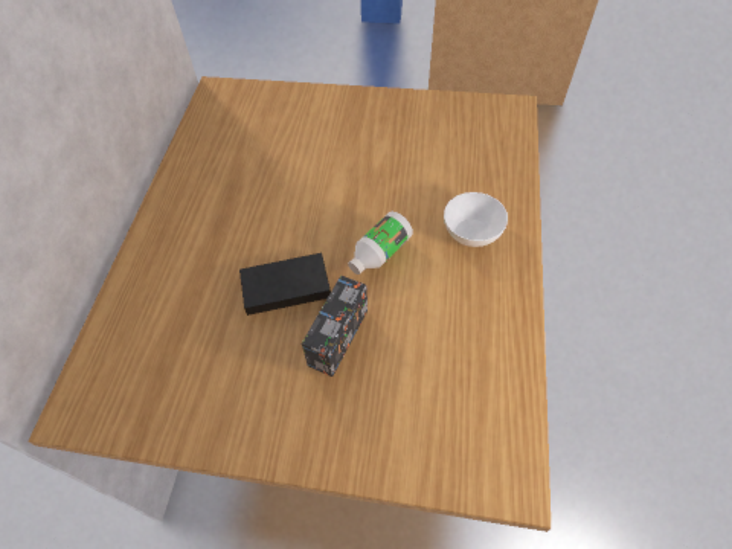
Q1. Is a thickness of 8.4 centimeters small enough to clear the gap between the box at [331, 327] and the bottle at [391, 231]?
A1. Nope.

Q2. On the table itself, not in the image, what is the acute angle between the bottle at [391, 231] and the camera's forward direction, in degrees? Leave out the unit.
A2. 43

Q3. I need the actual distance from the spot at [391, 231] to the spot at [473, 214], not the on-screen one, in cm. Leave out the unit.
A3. 19.5

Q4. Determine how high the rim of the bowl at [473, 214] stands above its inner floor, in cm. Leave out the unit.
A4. 5.2

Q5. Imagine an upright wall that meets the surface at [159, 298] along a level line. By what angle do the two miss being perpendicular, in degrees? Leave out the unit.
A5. 0

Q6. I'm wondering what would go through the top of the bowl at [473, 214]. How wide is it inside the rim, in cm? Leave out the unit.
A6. 11.8

